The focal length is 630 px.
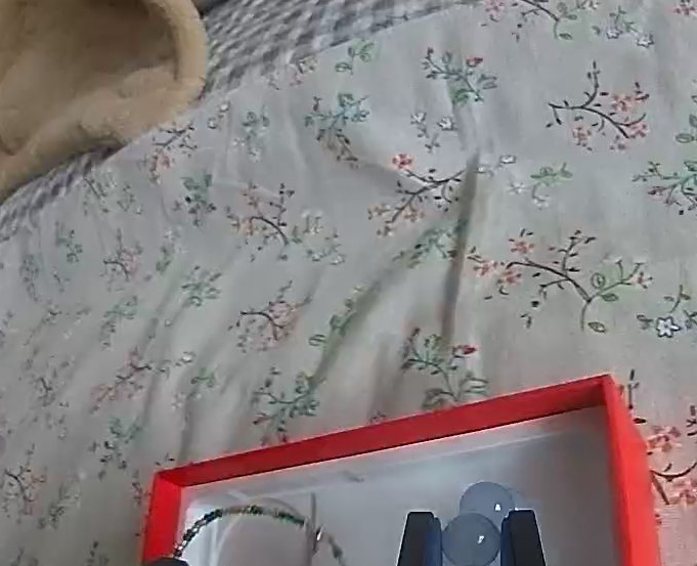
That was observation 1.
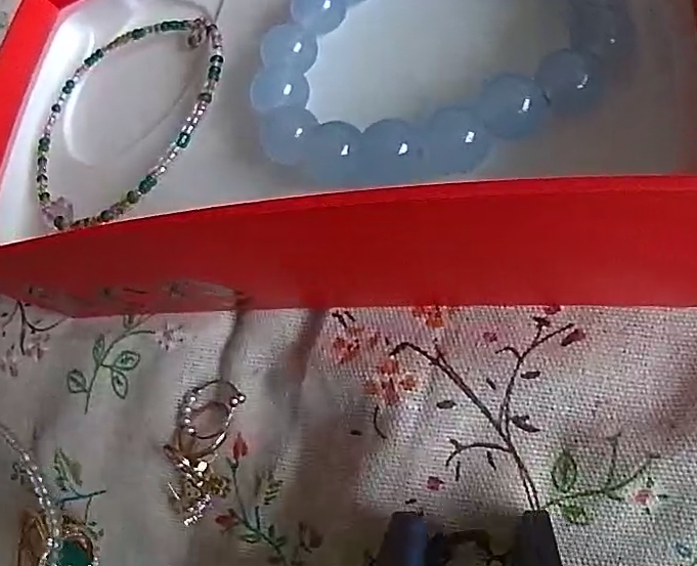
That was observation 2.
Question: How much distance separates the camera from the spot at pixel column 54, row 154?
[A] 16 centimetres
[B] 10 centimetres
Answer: A

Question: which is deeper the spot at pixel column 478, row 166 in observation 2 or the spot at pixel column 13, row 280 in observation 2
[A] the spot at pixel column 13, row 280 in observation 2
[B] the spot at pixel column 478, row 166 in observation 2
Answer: A

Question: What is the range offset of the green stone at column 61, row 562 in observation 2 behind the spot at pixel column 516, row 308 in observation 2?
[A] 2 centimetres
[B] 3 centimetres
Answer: B

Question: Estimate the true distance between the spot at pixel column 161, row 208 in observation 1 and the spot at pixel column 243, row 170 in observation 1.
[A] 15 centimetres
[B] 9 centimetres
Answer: B

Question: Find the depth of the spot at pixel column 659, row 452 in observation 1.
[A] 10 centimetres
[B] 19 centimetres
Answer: B

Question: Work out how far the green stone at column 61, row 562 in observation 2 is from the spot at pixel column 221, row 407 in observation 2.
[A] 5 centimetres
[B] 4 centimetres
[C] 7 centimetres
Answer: C

